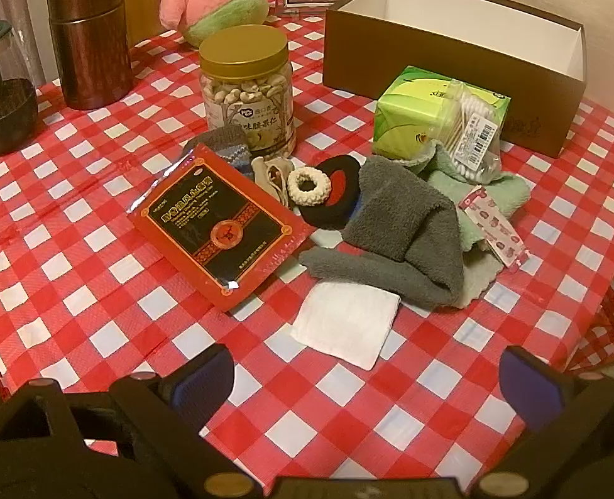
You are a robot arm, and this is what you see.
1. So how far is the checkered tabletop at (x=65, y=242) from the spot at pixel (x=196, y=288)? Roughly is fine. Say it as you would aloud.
Sixteen centimetres.
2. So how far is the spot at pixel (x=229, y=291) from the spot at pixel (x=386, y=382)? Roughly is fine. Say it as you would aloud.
Fifteen centimetres.
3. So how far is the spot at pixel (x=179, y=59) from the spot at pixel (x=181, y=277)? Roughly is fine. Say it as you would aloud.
Forty-four centimetres.
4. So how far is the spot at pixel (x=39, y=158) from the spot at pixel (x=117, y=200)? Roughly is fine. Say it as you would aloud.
Sixteen centimetres.
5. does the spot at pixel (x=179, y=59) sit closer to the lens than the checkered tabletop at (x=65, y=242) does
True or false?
False.
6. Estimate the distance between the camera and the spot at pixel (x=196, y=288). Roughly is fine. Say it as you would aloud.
Forty centimetres.
